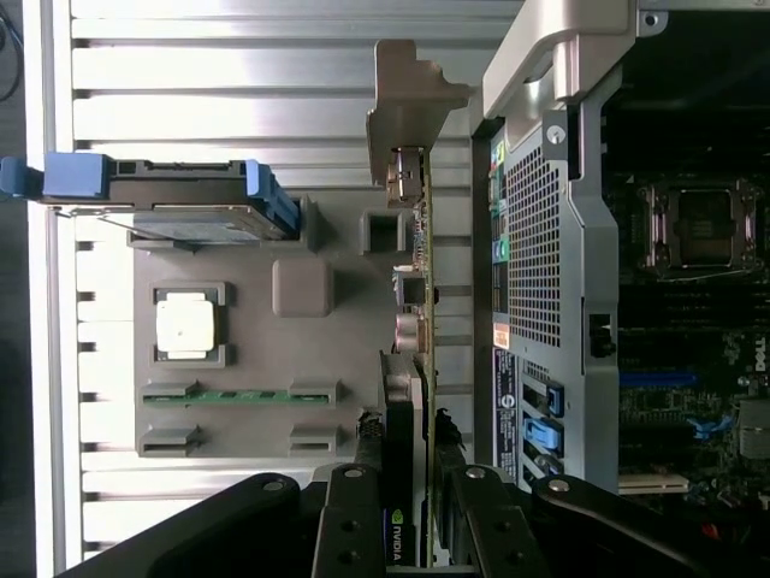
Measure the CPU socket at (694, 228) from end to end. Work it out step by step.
True size ~ 8.6 cm
Opposite edges: (647, 229), (754, 227)
Size in pixels = sqrt((754 - 647)**2 + (229 - 227)**2) = 107 px
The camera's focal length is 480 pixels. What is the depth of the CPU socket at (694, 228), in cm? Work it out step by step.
Distance from the camera = focal length * true size / size in pixels = 480 * 8.6 / 107 = 38.6 cm
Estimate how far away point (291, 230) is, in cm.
32.6
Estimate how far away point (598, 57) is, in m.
0.217
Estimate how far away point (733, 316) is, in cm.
36.8
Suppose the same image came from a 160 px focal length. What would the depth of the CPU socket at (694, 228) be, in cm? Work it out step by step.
Distance from the camera = focal length * true size / size in pixels = 160 * 8.6 / 107 = 12.9 cm
